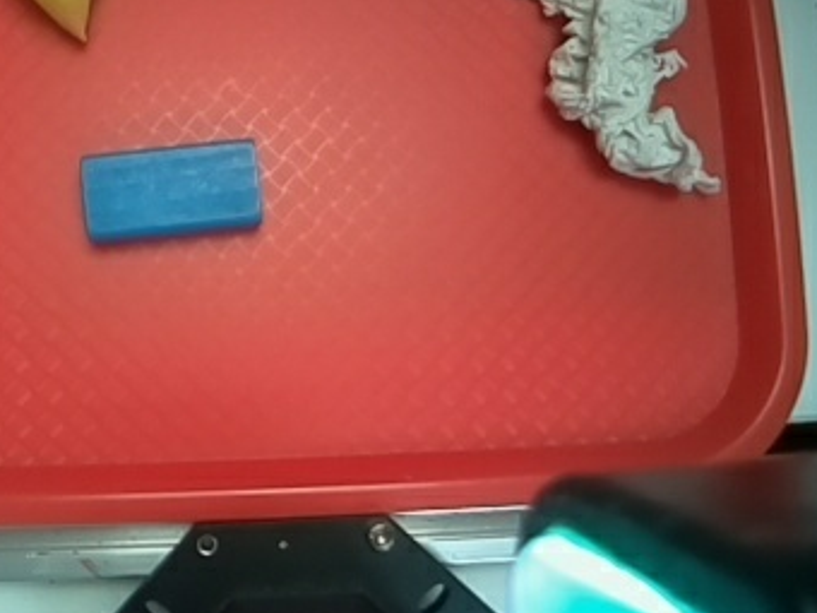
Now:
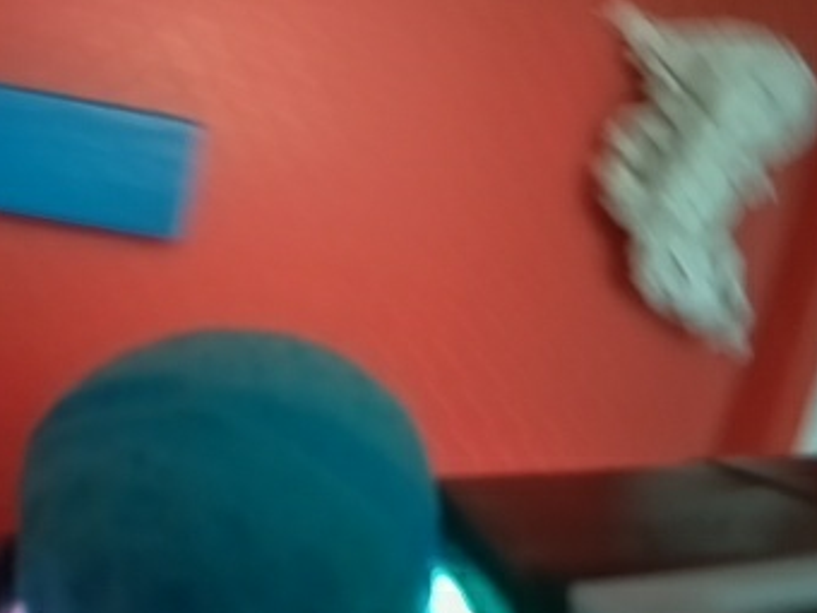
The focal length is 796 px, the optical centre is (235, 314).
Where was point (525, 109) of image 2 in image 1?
[477, 66]
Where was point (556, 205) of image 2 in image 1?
[526, 125]
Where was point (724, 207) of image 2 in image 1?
[652, 84]
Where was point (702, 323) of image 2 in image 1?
[673, 174]
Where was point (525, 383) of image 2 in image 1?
[553, 261]
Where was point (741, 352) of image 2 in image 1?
[712, 185]
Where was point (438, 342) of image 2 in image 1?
[474, 248]
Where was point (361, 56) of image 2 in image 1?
[349, 68]
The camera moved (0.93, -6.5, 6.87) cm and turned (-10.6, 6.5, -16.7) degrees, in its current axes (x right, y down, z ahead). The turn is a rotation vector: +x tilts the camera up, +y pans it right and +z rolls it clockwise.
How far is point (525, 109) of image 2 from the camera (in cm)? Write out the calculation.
In image 1: (477, 66)
Lens distortion: small
Without the rotation = (477, 66) rotated by (10.6, -6.5, 16.7) degrees = (479, -21)
Disparity in y = -21 - 109 = -130 px
Pixels from centre = -21 - 314 = -335 px
Depth = (focal length * move down - pixels from centre * move ahead) / disparity = (796 * (-6.5) - (-335) * 6.87) / (-130) = (-5174 - (-2301.45)) / (-130) = -2872.55 / (-130) = 22.1 cm
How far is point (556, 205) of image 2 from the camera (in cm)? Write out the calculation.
In image 1: (526, 125)
Lens distortion: small
Without the rotation = (526, 125) rotated by (10.6, -6.5, 16.7) degrees = (504, 56)
Disparity in y = 56 - 205 = -149 px
Pixels from centre = 56 - 314 = -258 px
Depth = (focal length * move down - pixels from centre * move ahead) / disparity = (796 * (-6.5) - (-258) * 6.87) / (-149) = (-5174 - (-1772.46)) / (-149) = -3401.54 / (-149) = 22.8 cm
